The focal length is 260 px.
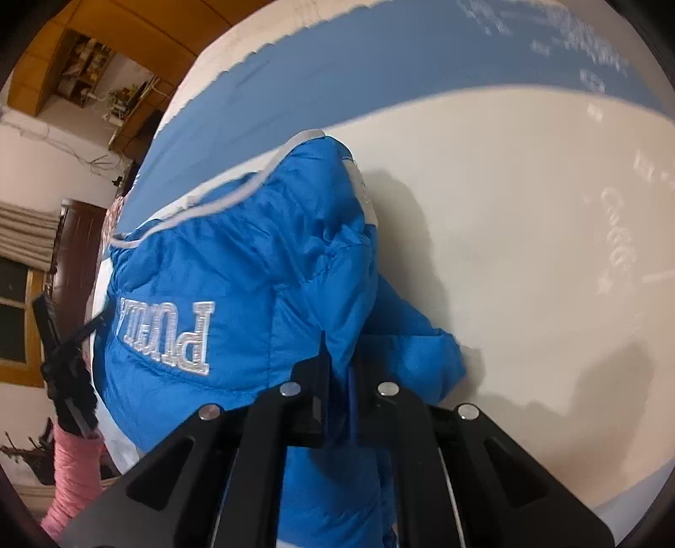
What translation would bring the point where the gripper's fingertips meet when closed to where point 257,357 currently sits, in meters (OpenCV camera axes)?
(-0.044, 0.006, 0.004)

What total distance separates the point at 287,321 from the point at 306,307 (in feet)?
0.042

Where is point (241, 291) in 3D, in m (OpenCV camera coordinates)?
(-0.057, 0.007, 0.148)

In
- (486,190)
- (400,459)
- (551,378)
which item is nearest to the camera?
(400,459)

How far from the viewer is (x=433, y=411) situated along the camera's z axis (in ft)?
0.240

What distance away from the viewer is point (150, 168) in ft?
1.435

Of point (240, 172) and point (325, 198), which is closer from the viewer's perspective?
point (325, 198)

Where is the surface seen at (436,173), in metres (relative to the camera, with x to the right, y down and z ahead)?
(0.073, -0.078, 0.170)

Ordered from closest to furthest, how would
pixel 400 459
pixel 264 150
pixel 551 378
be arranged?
pixel 400 459 → pixel 551 378 → pixel 264 150

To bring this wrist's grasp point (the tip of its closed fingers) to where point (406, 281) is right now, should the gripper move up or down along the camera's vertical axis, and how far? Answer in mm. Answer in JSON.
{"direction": "up", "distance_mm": 36}

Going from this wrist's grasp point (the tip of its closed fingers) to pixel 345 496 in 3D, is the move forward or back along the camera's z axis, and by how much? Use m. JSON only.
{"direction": "back", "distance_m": 0.047}

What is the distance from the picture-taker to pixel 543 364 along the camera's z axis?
0.119 m

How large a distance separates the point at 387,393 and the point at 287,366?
0.066 metres

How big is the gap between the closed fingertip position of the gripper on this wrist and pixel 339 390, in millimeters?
36

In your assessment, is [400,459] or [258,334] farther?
[258,334]

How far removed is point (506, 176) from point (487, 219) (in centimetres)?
3.9

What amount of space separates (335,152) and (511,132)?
0.147 m

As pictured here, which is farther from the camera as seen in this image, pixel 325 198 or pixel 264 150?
pixel 264 150

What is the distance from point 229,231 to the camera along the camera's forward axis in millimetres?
161

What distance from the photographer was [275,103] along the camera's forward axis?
0.884ft

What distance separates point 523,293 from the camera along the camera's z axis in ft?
0.436

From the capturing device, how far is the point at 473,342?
14.3cm

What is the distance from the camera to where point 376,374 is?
8.5 cm

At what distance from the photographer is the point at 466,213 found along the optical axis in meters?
0.157

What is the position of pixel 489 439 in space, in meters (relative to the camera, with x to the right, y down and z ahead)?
(0.043, 0.046, 0.054)

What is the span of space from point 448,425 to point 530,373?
0.103 meters

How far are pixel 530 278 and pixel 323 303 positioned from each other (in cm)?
13.0
